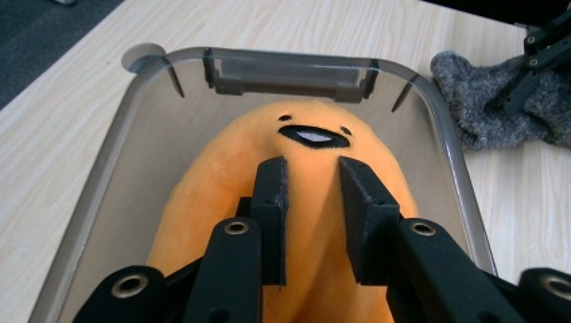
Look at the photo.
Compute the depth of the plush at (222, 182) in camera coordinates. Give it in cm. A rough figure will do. 12 cm
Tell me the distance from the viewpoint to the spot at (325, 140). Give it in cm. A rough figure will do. 11 cm
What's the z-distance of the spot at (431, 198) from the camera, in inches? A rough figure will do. 5 in
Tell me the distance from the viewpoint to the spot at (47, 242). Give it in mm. 233 mm
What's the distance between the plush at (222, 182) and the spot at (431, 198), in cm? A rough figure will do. 9 cm
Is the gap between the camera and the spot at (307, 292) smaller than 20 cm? Yes
